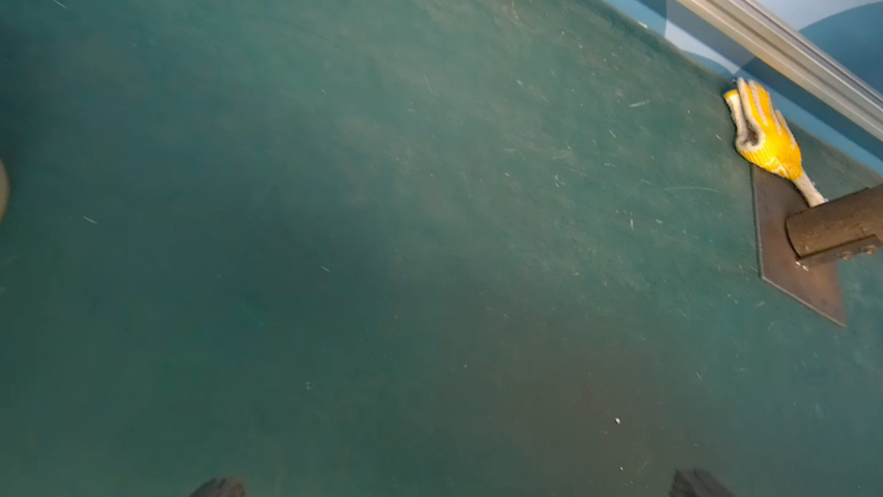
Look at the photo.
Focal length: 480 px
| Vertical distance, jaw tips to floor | 7.4 inches |
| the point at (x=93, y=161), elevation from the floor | 0.0 inches |
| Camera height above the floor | 11.1 inches |
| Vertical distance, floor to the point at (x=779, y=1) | 3.4 inches |
